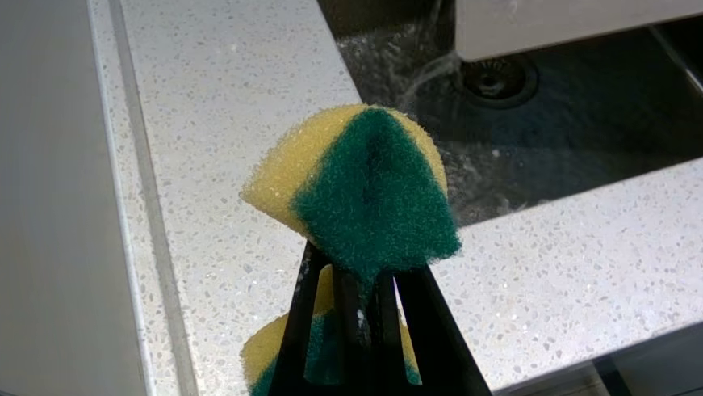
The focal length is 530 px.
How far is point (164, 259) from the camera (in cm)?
32.3
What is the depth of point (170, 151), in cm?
36.6
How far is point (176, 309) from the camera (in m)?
0.311
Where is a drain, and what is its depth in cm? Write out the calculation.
Position in the image: (499, 78)
Opposite edges: (462, 88), (537, 76)
Apparent size = sqrt((537 - 462)^2 + (88 - 76)^2) = 76 px
Real size ≈ 10.2 cm
Distance from the camera = focal length * real size / apparent size = 530 * 10.2 / 76 = 71.1 cm
